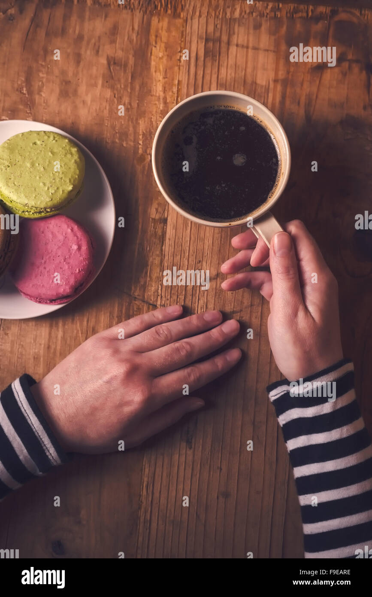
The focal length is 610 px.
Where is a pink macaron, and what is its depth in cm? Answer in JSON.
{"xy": [52, 260], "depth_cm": 42.0}
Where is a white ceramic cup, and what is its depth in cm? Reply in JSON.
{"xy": [265, 119], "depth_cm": 39.7}
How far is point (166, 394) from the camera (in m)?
0.432
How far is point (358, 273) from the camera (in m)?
0.454
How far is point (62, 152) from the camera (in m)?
0.415
